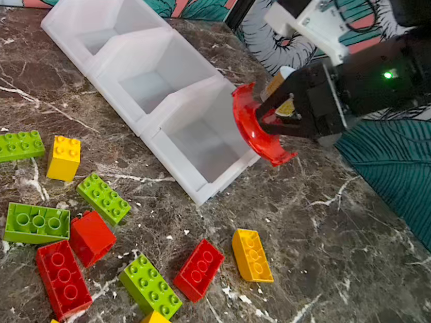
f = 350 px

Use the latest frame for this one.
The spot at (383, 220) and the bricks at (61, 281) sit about 606 millimetres from each other.
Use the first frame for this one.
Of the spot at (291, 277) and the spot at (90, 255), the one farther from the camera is the spot at (291, 277).
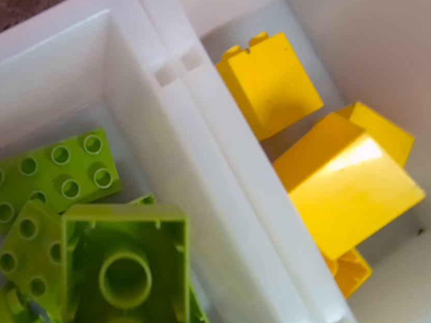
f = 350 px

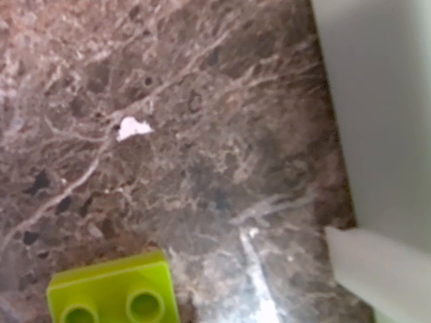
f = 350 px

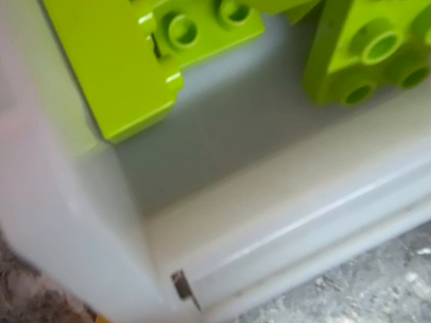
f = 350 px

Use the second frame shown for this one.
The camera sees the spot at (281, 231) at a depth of 114 millimetres.
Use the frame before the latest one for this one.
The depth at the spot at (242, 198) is 100 millimetres.
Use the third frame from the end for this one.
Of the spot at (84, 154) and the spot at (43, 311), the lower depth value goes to the spot at (43, 311).
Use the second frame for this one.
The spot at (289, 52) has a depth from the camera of 176 millimetres.
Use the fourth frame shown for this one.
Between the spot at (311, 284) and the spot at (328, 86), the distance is 59 millimetres.
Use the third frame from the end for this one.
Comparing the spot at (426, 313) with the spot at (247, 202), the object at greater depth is the spot at (426, 313).
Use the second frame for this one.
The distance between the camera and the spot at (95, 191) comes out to 158 millimetres.
